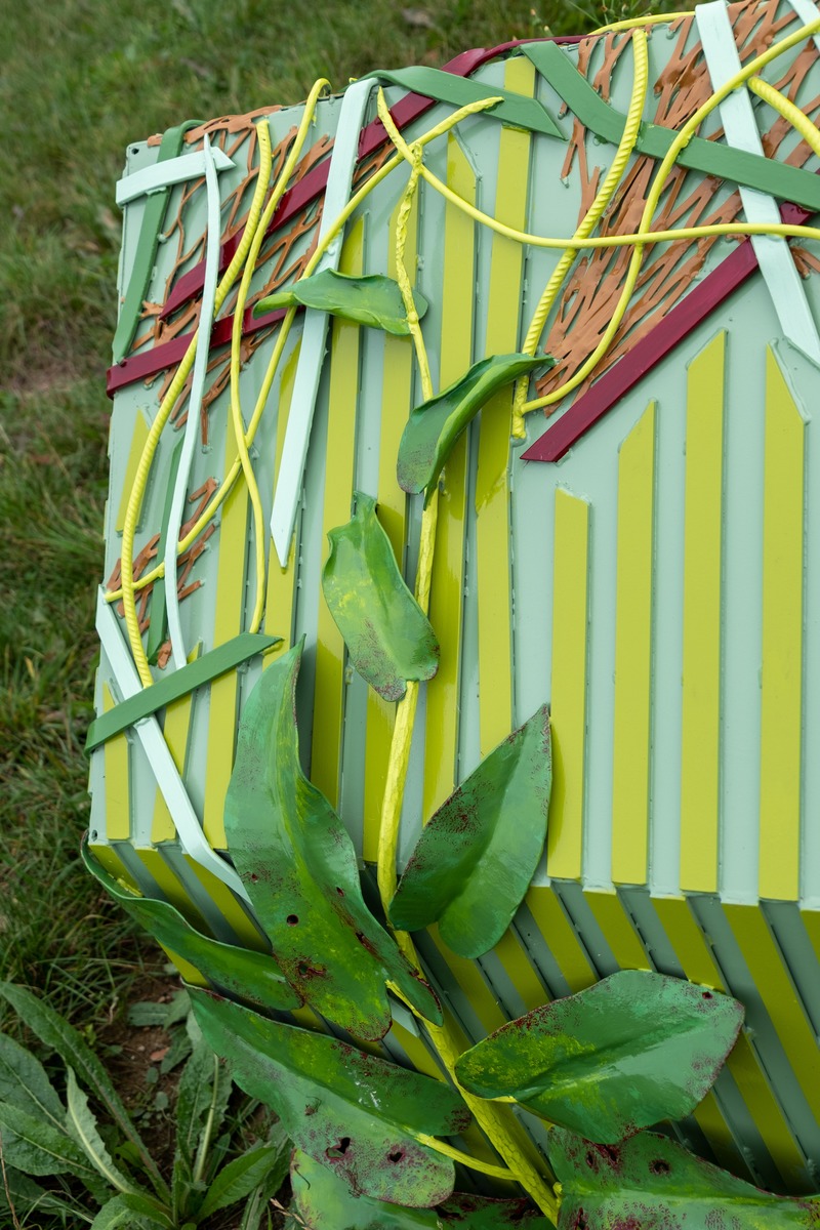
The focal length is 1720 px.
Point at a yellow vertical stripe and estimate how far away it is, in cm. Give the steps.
Pixel: (500, 431)
Endpoints: (486, 750), (516, 56)
Size in pixels = √((516 - 486)² + (750 - 56)²) = 695 px
True size ≈ 57.0 cm
Distance from the camera = focal length · true size / size in pixels = 1720 · 57.0 / 695 = 141.1 cm
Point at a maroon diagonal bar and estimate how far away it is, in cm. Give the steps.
Pixel: (279, 219)
Endpoints: (106, 388), (581, 35)
Size in pixels = √((581 - 106)² + (388 - 35)²) = 592 px
True size ≈ 53.7 cm
Distance from the camera = focal length · true size / size in pixels = 1720 · 53.7 / 592 = 156.0 cm
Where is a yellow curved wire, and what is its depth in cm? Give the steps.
Pixel: (155, 436)
Endpoints: (146, 687), (263, 121)
Size in pixels = √((263 - 146)² + (687 - 121)²) = 578 px
True size ≈ 53.2 cm
Distance from the camera = focal length · true size / size in pixels = 1720 · 53.2 / 578 = 158.3 cm
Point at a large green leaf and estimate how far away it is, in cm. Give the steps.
Pixel: (310, 873)
Endpoints: (247, 703), (369, 1035)
Size in pixels = √((369 - 247)² + (1035 - 703)²) = 354 px
True size ≈ 28.9 cm
Distance from the camera = focal length · true size / size in pixels = 1720 · 28.9 / 354 = 140.4 cm
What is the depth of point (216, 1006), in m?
1.506
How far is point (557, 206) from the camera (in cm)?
142.6
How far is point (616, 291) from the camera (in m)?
1.383
